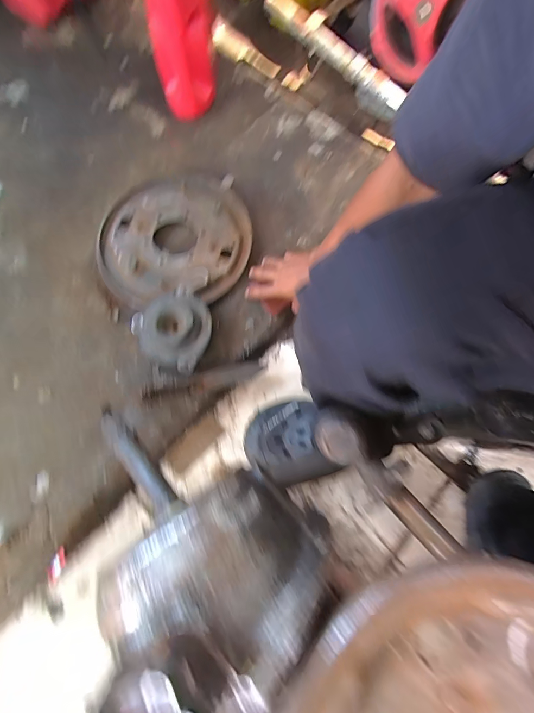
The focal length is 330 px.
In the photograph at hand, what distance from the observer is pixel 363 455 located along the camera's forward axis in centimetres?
27.3

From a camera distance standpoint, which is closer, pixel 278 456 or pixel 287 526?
pixel 287 526

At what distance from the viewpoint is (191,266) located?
658 millimetres

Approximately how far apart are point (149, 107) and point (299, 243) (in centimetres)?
45.9

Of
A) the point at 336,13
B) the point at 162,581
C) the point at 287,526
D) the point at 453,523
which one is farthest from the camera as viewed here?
the point at 336,13

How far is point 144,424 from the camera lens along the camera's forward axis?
0.567m

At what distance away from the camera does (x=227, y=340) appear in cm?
64.7

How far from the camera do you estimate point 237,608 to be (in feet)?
0.693

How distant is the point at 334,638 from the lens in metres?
0.219

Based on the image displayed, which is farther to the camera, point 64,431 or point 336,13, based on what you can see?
point 336,13

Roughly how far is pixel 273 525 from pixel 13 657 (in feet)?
1.868

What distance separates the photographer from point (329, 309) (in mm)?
220

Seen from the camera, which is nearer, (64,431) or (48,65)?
(64,431)

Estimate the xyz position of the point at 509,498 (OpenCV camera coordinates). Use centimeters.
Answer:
(36.0, 20.9, 49.4)

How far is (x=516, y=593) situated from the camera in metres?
0.230

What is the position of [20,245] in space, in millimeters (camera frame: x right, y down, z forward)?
(-490, -219, 662)

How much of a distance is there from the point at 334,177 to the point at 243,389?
501mm

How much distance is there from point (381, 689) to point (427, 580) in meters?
0.073

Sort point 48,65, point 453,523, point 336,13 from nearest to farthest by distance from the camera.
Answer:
1. point 453,523
2. point 336,13
3. point 48,65

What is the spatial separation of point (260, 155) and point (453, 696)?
0.864 m

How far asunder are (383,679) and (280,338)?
0.498 meters

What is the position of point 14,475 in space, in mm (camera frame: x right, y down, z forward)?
(-418, 197, 553)

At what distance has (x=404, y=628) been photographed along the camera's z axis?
224 millimetres
